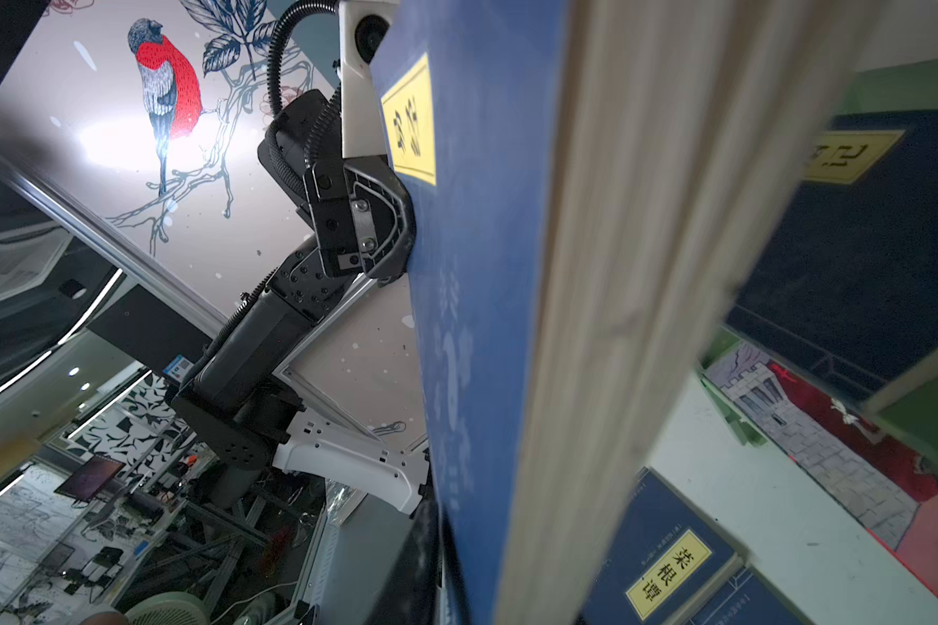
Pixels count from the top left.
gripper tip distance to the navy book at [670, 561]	15 inches.
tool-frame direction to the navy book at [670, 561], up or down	Down.
